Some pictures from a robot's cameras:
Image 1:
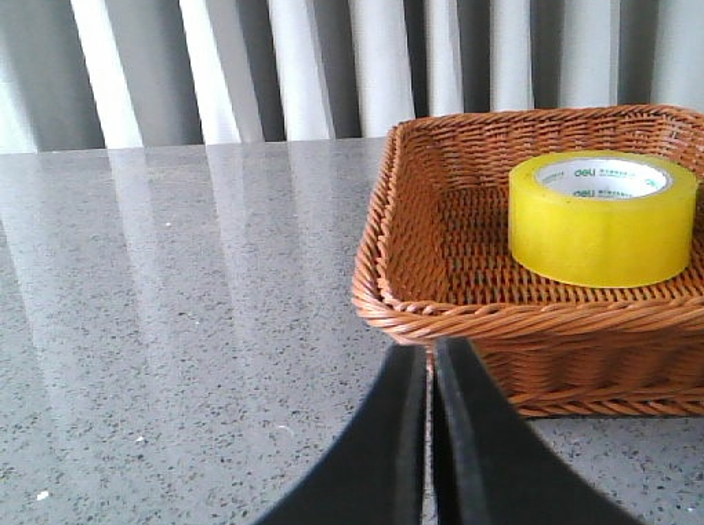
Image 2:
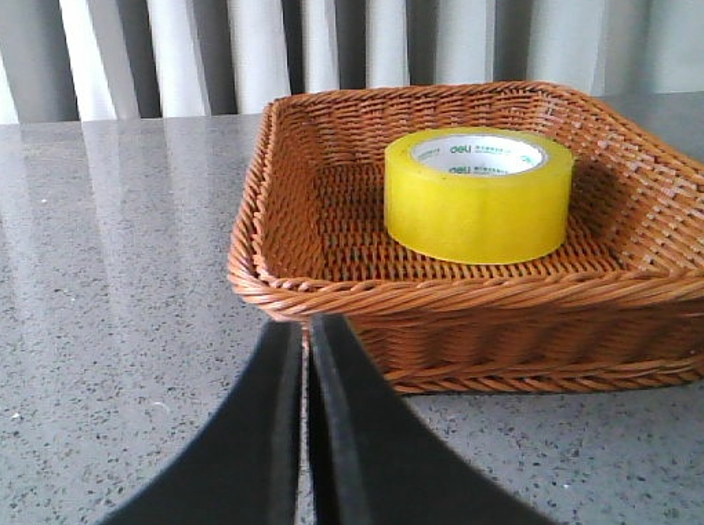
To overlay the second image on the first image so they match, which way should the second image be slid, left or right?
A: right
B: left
A

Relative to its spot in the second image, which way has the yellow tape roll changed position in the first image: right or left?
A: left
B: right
B

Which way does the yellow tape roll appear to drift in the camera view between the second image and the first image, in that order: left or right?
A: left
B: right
B

